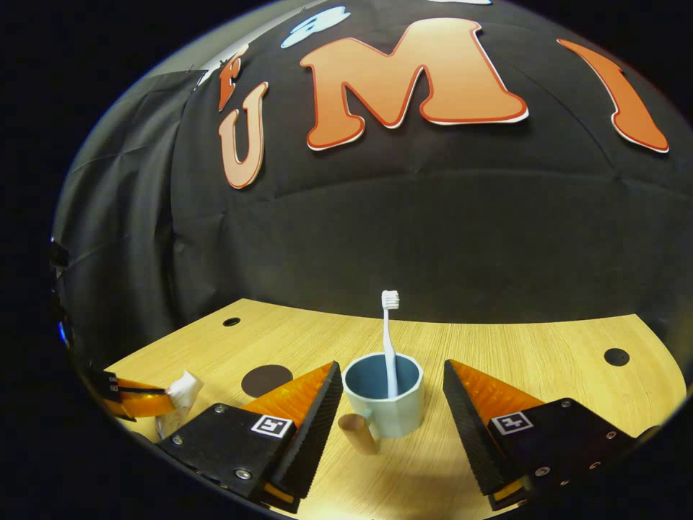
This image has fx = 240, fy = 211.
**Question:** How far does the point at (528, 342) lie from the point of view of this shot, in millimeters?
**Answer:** 283 millimeters

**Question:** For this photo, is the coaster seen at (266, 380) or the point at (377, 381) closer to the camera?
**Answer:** The point at (377, 381)

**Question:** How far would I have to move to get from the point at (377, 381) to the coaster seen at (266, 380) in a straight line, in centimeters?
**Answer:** 22.1 centimeters

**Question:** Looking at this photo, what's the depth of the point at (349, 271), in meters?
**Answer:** 0.476 meters

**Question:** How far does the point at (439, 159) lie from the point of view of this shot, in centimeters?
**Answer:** 28.3 centimeters

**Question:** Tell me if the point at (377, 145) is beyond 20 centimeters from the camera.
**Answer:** Yes

